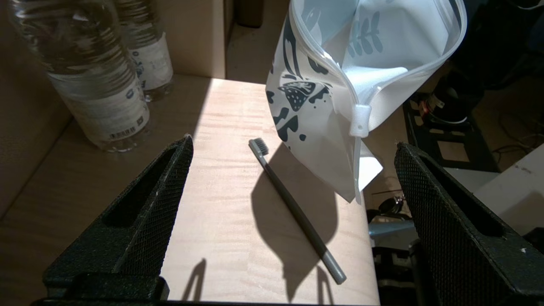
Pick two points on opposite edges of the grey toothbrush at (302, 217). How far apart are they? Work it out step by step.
Actual size: about 17.6 cm
Edges: (253, 139), (342, 282)
Size in the image = sqrt((342 - 253)^2 + (282 - 139)^2) = 168 px
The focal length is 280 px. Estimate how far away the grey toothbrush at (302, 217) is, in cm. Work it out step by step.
Distance from the camera = focal length * actual size / size in the image = 280 * 17.6 / 168 = 29.3 cm
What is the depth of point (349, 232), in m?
0.275
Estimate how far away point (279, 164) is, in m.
0.314
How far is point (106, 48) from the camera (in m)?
0.218
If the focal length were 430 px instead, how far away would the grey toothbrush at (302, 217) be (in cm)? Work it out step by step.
Distance from the camera = focal length * actual size / size in the image = 430 * 17.6 / 168 = 45.0 cm
